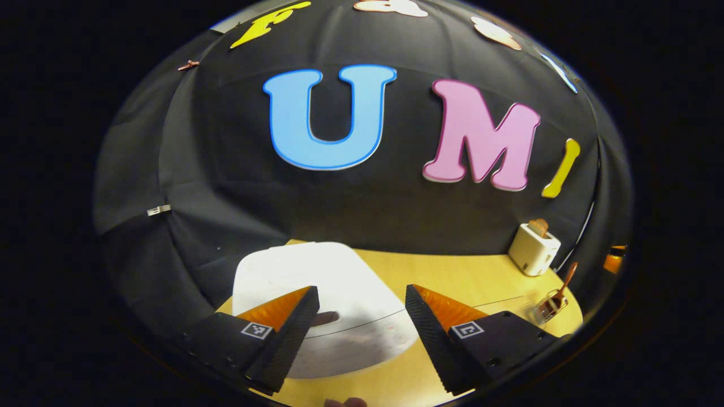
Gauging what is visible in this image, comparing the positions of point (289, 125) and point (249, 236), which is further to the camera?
point (249, 236)

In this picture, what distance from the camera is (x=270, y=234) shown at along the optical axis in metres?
0.641

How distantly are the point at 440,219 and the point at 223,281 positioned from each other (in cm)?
91.5

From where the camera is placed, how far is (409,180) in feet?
1.470

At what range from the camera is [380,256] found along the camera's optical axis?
634 millimetres

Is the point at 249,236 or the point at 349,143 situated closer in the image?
the point at 349,143

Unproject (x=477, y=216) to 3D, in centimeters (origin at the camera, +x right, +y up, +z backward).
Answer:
(37.3, -3.3, -49.1)

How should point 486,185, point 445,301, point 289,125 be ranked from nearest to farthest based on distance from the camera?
point 445,301 < point 289,125 < point 486,185

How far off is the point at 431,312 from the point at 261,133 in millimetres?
538

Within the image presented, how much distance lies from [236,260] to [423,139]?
2.783 ft

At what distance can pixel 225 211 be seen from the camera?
0.556m

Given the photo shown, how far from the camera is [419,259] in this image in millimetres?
615

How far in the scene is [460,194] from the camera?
0.452 meters

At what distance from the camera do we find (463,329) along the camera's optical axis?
5.9 cm

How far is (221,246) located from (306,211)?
17.28 inches

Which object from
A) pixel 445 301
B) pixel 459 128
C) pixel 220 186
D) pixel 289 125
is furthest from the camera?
pixel 220 186

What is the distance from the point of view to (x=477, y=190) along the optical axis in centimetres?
43.7

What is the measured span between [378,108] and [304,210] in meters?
0.392

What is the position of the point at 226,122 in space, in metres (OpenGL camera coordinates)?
(-0.410, 0.296, -0.381)

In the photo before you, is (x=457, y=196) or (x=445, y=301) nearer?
(x=445, y=301)

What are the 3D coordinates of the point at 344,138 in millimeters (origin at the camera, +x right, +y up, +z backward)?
(-39, 187, -399)

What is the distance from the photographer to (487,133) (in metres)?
0.338

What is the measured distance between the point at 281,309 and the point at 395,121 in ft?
1.408
